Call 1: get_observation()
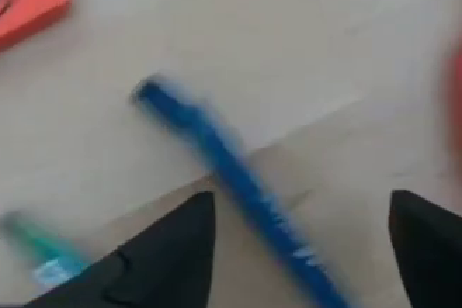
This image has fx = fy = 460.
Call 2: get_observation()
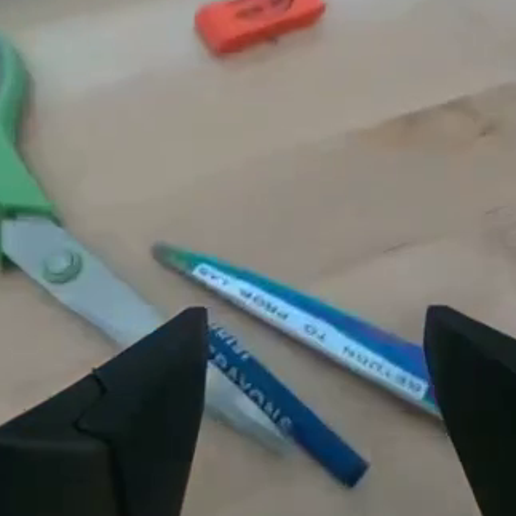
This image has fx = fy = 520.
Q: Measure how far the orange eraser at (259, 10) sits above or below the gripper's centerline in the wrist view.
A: 7.1 cm up
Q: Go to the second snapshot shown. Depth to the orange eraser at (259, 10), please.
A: 19.6 cm
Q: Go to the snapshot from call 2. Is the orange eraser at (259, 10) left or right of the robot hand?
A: left
